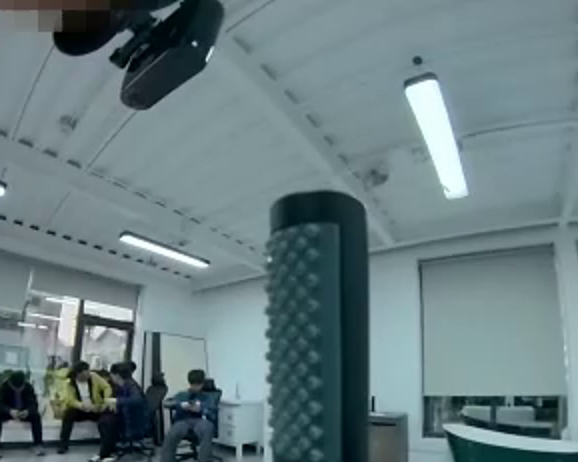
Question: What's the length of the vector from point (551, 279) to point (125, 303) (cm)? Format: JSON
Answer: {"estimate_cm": 572.9}

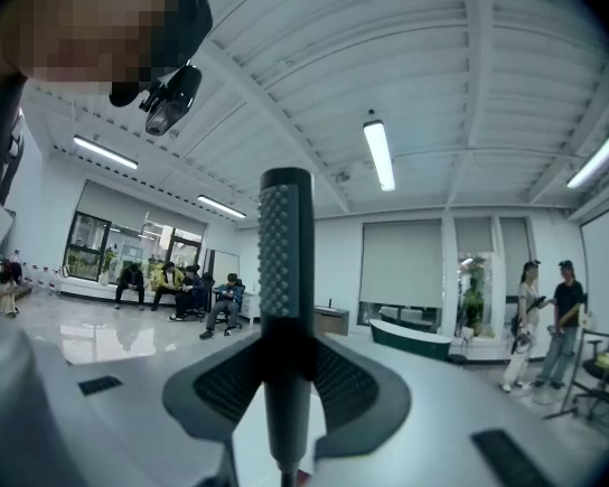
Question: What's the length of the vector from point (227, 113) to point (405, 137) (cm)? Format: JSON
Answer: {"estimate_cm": 200.2}

